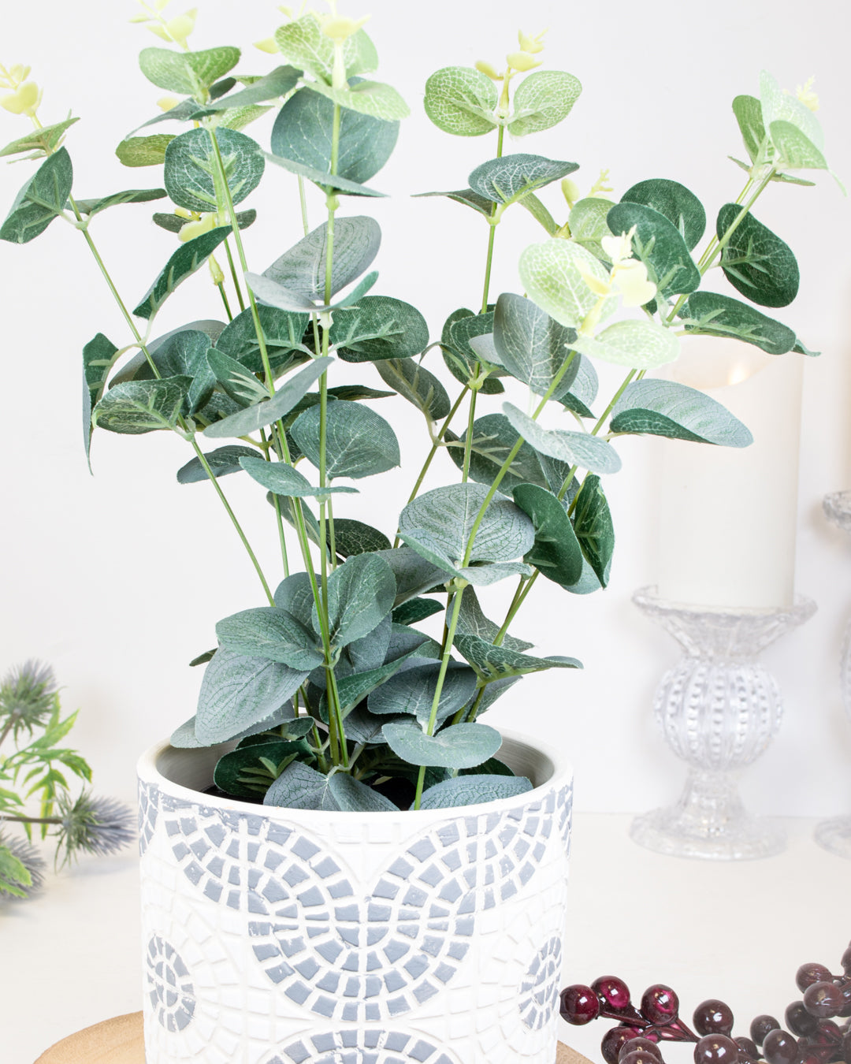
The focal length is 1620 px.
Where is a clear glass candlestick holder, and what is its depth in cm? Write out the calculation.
Pixel: (715, 726)
Endpoints: (707, 856), (723, 608)
Apparent size = sqrt((723 - 707)^2 + (856 - 608)^2) = 249 px
Actual size ≈ 11.3 cm
Depth = focal length * actual size / apparent size = 1620 * 11.3 / 249 = 73.5 cm
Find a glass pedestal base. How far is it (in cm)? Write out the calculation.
Pixel: (707, 824)
Endpoints: (634, 820), (785, 833)
Apparent size = sqrt((785 - 634)^2 + (833 - 820)^2) = 152 px
Actual size ≈ 6.9 cm
Depth = focal length * actual size / apparent size = 1620 * 6.9 / 152 = 73.5 cm
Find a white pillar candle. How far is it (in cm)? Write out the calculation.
Pixel: (734, 483)
Endpoints: (721, 604), (747, 345)
Apparent size = sqrt((747 - 721)^2 + (604 - 345)^2) = 260 px
Actual size ≈ 11.4 cm
Depth = focal length * actual size / apparent size = 1620 * 11.4 / 260 = 71.0 cm
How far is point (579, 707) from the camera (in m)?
0.774
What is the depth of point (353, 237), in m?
0.408
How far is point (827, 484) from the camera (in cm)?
76.7
